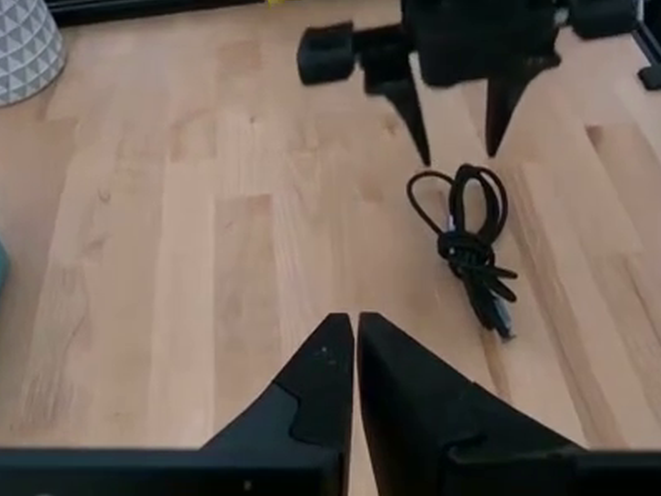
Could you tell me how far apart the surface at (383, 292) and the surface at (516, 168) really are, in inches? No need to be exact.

7 in

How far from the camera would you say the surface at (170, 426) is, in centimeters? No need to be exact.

35 cm

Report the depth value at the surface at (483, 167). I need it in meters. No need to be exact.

0.45 m

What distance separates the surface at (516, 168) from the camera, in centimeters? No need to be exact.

46 cm

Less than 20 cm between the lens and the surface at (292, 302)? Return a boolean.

false

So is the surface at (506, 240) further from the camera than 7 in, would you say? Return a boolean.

true

